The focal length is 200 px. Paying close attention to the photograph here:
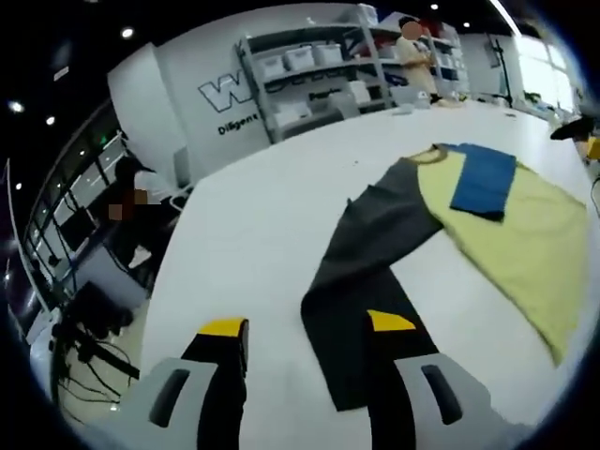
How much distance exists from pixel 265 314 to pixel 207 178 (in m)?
0.804

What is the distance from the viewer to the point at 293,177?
18.30 inches

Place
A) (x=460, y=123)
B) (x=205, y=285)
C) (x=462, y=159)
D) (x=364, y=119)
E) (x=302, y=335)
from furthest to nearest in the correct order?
(x=364, y=119) → (x=460, y=123) → (x=462, y=159) → (x=205, y=285) → (x=302, y=335)

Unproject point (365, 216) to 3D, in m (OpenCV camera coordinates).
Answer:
(0.081, -0.011, 0.256)

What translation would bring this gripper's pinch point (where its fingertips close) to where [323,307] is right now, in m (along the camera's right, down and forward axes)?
(0.021, 0.026, 0.049)

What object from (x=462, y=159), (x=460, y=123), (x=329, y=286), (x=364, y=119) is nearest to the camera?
(x=329, y=286)

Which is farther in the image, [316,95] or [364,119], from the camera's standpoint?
[316,95]

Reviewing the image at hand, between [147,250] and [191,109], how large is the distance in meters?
1.729

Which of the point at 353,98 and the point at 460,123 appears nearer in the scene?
the point at 460,123

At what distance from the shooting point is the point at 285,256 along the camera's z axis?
255 millimetres

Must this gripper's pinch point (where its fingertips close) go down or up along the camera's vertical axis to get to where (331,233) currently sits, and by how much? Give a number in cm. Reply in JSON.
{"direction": "up", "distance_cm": 3.8}

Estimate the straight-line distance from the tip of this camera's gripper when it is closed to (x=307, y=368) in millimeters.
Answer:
69

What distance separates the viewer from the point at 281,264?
0.243m

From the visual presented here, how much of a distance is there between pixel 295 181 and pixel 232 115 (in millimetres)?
2256

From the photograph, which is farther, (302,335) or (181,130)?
(181,130)

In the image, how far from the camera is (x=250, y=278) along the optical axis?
23.9 centimetres

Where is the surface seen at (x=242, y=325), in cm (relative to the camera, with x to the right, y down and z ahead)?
(-3.2, 5.2, 8.9)

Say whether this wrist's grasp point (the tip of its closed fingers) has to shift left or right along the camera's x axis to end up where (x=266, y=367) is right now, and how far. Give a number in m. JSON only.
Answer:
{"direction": "left", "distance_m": 0.030}

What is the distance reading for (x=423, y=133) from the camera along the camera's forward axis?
0.494 metres

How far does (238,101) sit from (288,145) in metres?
1.899

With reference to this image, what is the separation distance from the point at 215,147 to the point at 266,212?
2.298 m

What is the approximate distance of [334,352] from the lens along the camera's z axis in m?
0.137

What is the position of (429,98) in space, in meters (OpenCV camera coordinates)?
(0.799, -0.798, 0.886)

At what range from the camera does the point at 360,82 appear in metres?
1.935

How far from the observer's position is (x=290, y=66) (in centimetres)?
159.2

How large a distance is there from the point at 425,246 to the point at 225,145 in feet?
8.311

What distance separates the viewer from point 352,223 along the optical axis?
0.249 metres
